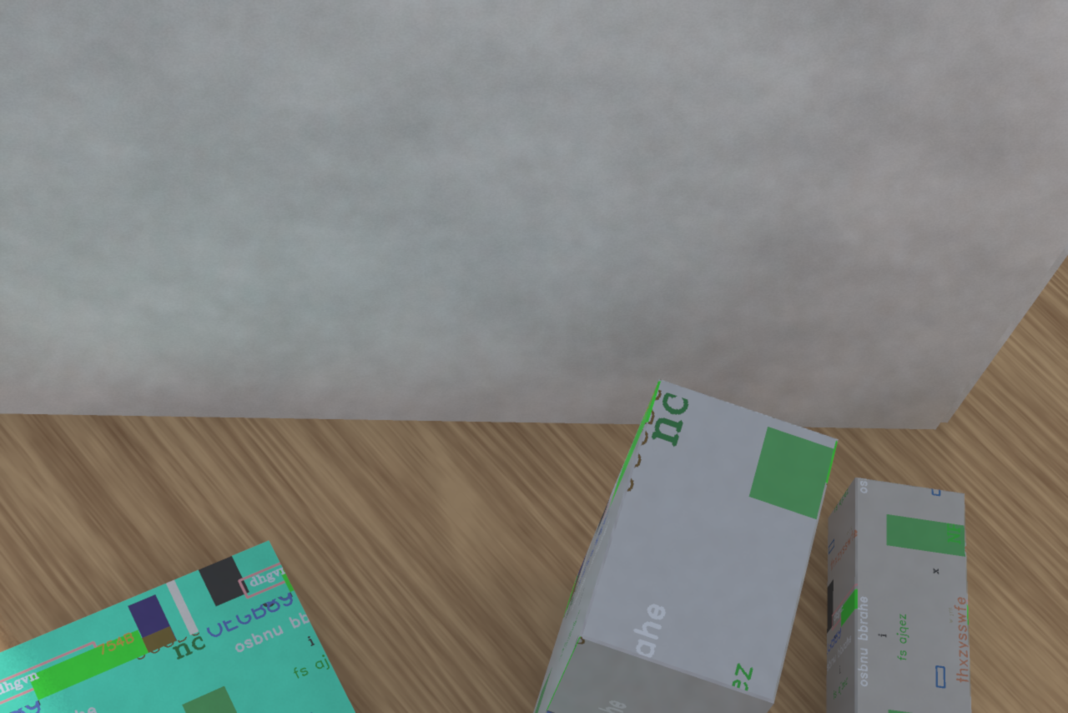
[request] Depth of the box at [692, 564] from the viewer in centimeters? Use a full sentence.
[reply] Measured from the camera, the box at [692, 564] is 59.4 centimetres away.
[request] what depth is the surface at [289, 240] at
Measure in centimeters. Use a full sentence.
[reply] The camera sees the surface at [289, 240] at a depth of 67.7 centimetres.
[request] Is it the case that the surface at [680, 17] lies farther from the camera than the surface at [262, 580]? Yes or no?
[reply] No
[request] How far away does the surface at [675, 427] sit from the point where this was shot in centimeters? Use a full sentence.
[reply] The depth of the surface at [675, 427] is 61.9 centimetres.
[request] From the camera's point of view, which is nearer: the surface at [199, 407] or the surface at [949, 40]? Use a full sentence.
[reply] Out of the surface at [199, 407] and the surface at [949, 40], closest to the camera is the surface at [949, 40].
[request] what is distance of the surface at [267, 361] to the camera
Measure in centimeters. Use a full sentence.
[reply] The z-distance from the camera to the surface at [267, 361] is 75.2 centimetres.
[request] In the actual world, the surface at [949, 40] is how far from the surface at [199, 407] in centimeters? Use a full sentence.
[reply] The real-world distance between the surface at [949, 40] and the surface at [199, 407] is approximately 35.1 centimetres.
